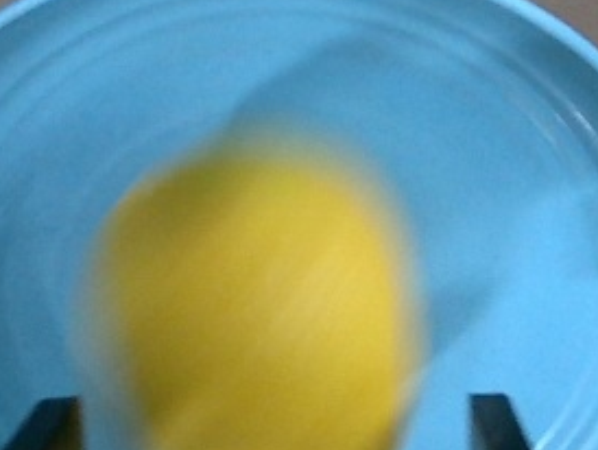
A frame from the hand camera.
<question>The surface at (596, 51) is how far from the surface at (367, 250)? A rough figure will do. Tell me briefly.</question>
<answer>68 millimetres</answer>
<question>Give the pixel coordinates of a blue plate. Write "None" for anything that's not in the picture.</question>
<answer>(568, 245)</answer>
<question>Estimate the true distance between the surface at (557, 403) and the surface at (300, 154). A rough figure will do. Tell me briefly.</question>
<answer>Roughly 91 millimetres.</answer>
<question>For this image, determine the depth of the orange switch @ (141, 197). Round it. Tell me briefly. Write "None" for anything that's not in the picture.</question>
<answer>None</answer>
<question>For this image, determine the depth of the yellow lemon @ (258, 333). A rough figure will do. Tell me briefly. Write "None" for anything that's not in the picture.</question>
<answer>Close to 207 millimetres.</answer>
